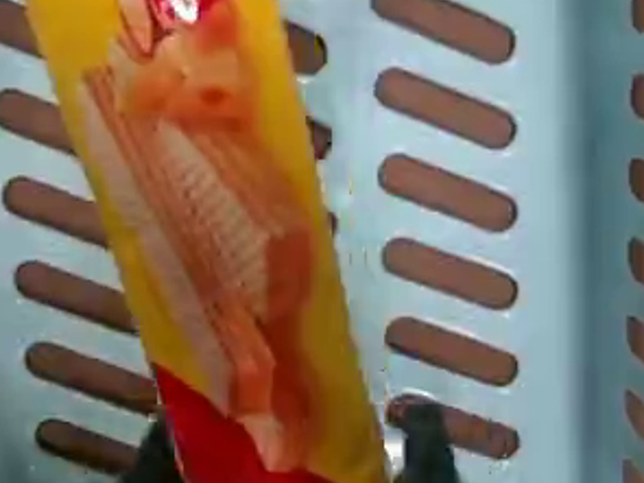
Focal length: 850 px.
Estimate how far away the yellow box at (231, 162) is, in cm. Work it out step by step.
Physical size ≈ 2.8 cm
Opposite edges: (97, 205), (311, 137)
Size in pixels = sqrt((311 - 97)^2 + (205 - 137)^2) = 225 px
Distance from the camera = focal length * physical size / size in pixels = 850 * 2.8 / 225 = 10.6 cm
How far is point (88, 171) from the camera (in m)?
0.103
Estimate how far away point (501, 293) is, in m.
0.224
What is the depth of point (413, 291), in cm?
22.2
